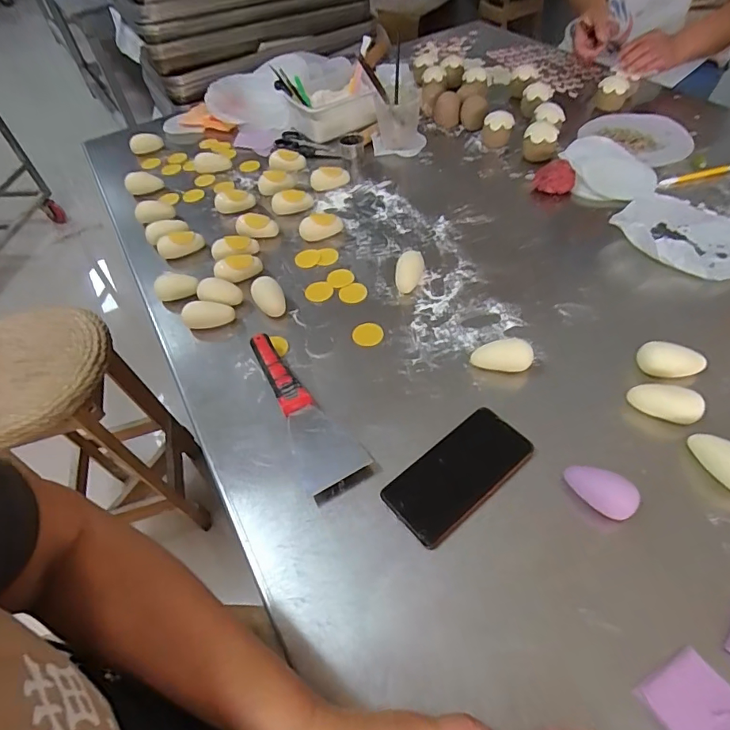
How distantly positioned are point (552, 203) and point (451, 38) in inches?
31.08

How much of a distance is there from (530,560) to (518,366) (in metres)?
0.224

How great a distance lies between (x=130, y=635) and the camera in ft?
0.970

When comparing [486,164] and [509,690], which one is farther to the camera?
[486,164]

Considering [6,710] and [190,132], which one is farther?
[190,132]

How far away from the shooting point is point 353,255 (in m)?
0.747

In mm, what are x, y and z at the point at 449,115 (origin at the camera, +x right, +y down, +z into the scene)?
(178, -526, 991)

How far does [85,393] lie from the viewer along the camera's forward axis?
81.5cm

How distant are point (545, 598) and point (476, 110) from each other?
926mm

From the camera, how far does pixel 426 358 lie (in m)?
0.602

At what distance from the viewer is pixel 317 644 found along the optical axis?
0.405 meters

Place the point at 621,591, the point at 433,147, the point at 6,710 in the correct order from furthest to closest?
the point at 433,147 → the point at 621,591 → the point at 6,710

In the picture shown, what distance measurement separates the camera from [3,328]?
0.892 metres

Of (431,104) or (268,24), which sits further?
(268,24)

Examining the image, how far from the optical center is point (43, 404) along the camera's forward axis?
77.8 cm

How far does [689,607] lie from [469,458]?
21.8cm

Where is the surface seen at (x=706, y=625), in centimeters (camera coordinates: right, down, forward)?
(28.3, 21.5, 38.8)

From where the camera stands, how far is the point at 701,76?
3.827 feet

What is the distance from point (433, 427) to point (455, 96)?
2.598 ft

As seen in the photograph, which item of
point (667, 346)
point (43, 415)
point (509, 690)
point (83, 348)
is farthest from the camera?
point (83, 348)

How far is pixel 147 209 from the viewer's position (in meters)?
0.841

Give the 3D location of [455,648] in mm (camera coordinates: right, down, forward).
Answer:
(76, 239, 396)

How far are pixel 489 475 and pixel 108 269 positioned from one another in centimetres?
268.8
